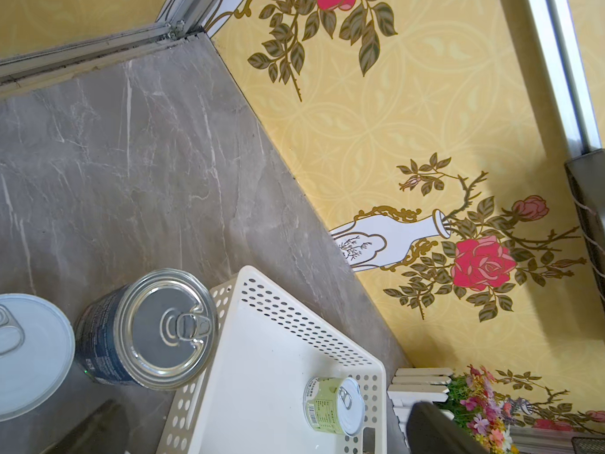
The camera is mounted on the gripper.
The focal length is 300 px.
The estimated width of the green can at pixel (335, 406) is 9.7 cm.
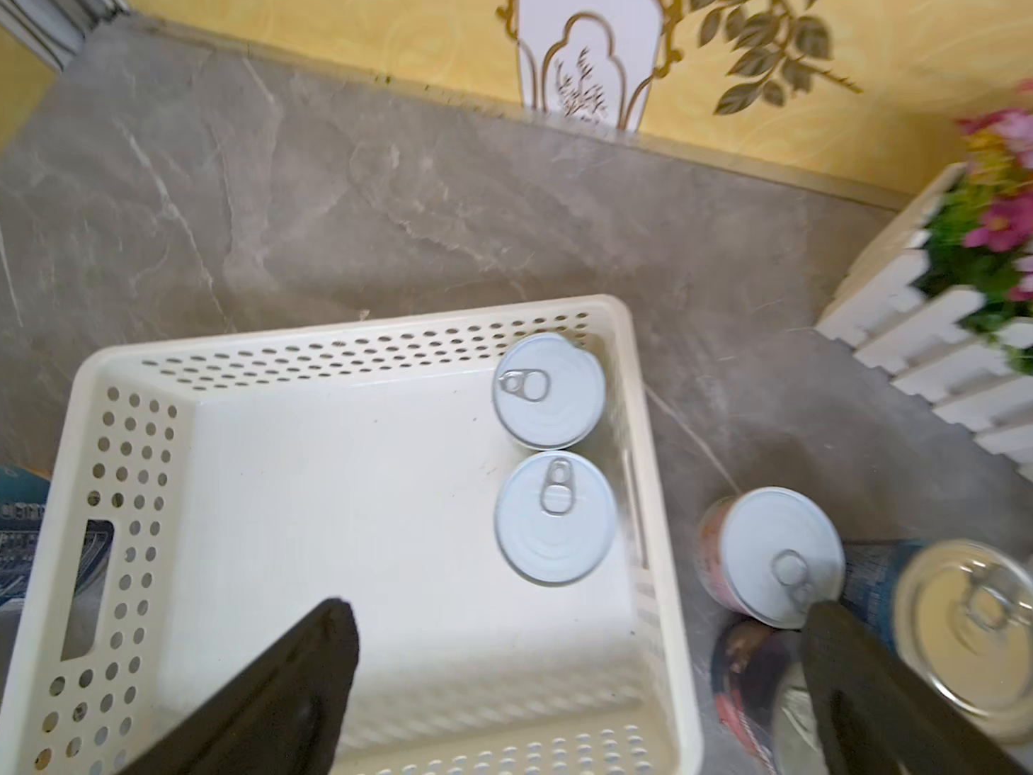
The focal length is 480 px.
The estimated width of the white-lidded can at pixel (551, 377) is 7.3 cm.
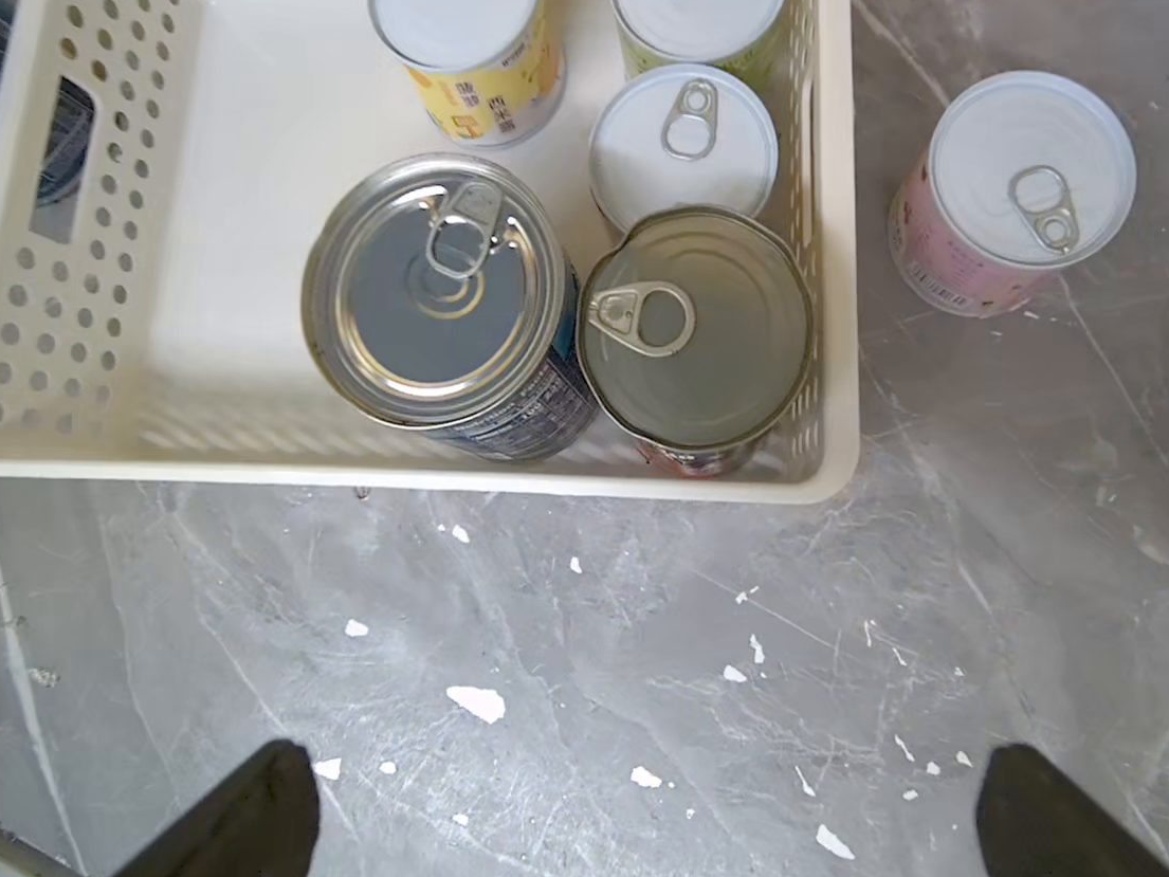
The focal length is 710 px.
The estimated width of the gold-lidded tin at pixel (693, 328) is 7.4 cm.
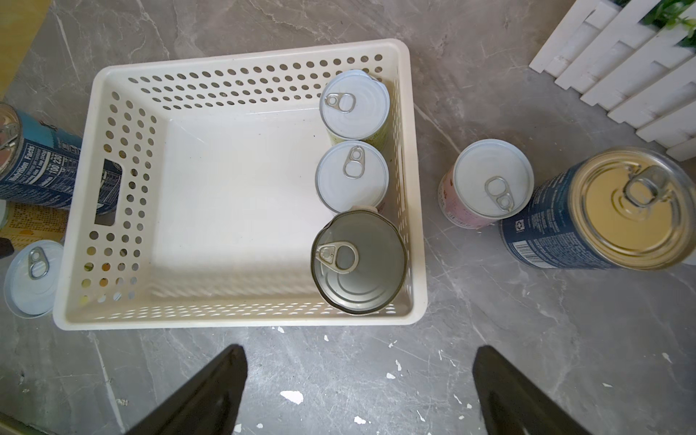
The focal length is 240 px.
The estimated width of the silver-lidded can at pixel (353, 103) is 7.5 cm.
